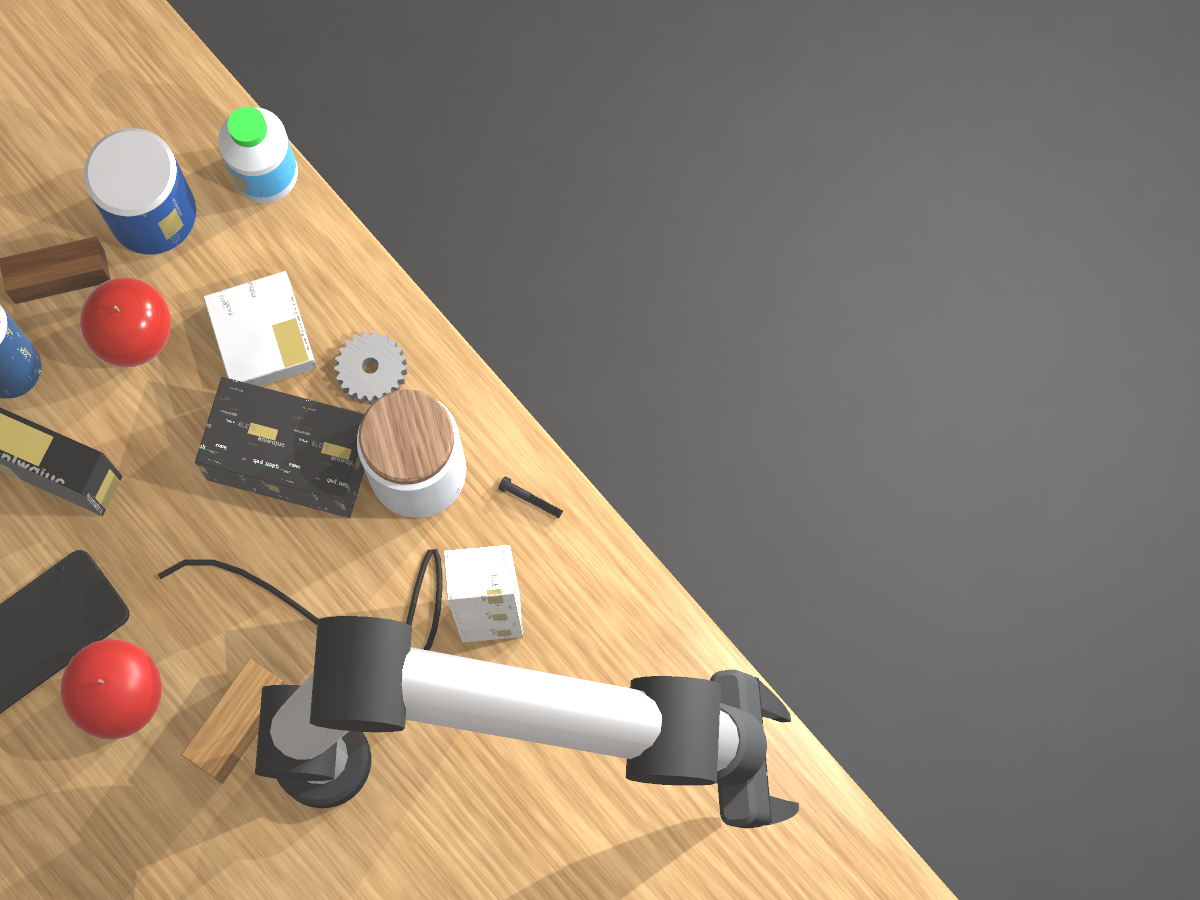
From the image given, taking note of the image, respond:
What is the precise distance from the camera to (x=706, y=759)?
165.6cm

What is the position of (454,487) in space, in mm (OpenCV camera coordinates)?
(-116, 30, 2094)

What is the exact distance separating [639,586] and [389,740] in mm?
235

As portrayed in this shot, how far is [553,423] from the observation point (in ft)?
9.530

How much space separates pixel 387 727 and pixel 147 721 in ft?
1.700

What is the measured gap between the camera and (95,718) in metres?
2.032

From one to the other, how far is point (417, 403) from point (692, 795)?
0.381 meters

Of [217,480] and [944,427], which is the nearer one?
[217,480]

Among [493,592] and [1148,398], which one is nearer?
[493,592]

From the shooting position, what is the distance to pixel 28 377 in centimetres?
213.1

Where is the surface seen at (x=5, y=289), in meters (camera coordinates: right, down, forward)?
(-0.486, -0.131, 2.140)

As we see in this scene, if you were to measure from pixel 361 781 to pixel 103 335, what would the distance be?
0.414m

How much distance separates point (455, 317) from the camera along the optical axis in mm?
2933

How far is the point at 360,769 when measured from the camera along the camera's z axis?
2051 mm

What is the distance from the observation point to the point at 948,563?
286.6 centimetres

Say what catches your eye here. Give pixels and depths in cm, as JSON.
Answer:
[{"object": "box", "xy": [260, 331], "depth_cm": 214.0}]

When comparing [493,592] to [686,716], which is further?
[493,592]

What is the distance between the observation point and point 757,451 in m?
2.896
